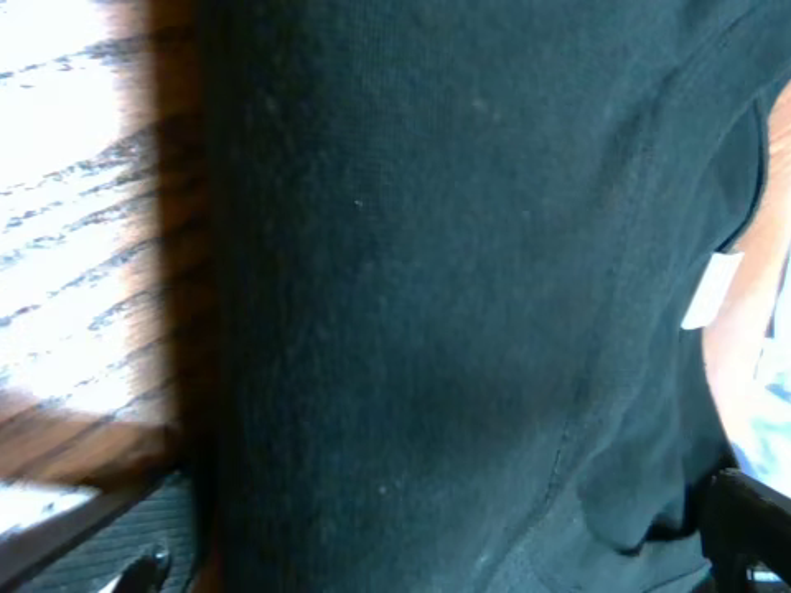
1. Give me the side offset to the black fabric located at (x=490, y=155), measured from the fingertips. Use centimeters.
right by 0.7 cm
2. What forward distance along the gripper's axis separates the fingertips from the black fabric?
1) 8.4 cm 2) 4.8 cm 3) 2.7 cm
3) 2.7 cm
